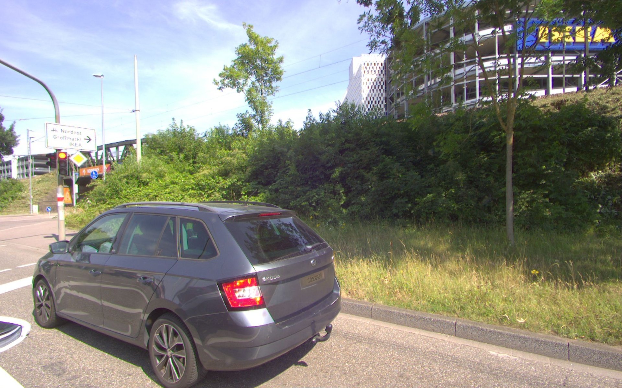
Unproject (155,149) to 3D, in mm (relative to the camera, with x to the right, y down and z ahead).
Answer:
(-13101, -4122, 26805)

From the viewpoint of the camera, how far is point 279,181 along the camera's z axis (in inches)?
438

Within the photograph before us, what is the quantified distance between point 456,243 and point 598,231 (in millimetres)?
3663

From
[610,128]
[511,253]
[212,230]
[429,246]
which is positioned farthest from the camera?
[610,128]

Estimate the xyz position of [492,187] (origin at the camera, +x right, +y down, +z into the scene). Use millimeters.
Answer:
(5571, -381, 9805)

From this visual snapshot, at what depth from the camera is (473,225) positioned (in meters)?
9.35

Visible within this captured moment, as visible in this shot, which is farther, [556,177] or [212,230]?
[556,177]

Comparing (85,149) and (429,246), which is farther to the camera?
(85,149)

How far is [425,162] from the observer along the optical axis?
12106mm

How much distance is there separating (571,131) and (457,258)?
906 cm

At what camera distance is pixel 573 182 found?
9989 millimetres

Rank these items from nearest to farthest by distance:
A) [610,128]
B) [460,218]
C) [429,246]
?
[429,246] → [460,218] → [610,128]

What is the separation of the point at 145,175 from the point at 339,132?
10.1 m

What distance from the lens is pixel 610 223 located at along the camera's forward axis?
28.6 ft

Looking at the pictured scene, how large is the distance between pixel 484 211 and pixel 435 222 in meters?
1.56

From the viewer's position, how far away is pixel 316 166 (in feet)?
37.1

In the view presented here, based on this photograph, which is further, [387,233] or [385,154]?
[385,154]

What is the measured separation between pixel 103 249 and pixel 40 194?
58.0 meters

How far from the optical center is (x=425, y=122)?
23.1ft

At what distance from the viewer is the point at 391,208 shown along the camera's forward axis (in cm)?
1040

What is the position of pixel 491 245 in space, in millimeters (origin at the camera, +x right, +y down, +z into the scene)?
(4204, 1034, 7438)

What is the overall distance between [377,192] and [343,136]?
429cm

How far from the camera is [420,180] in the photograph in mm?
10577
